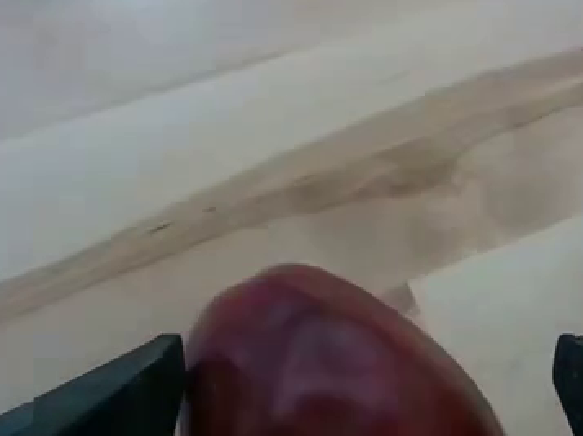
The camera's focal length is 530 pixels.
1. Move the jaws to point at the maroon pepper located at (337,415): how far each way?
Left by 0.8 centimetres and down by 0.8 centimetres
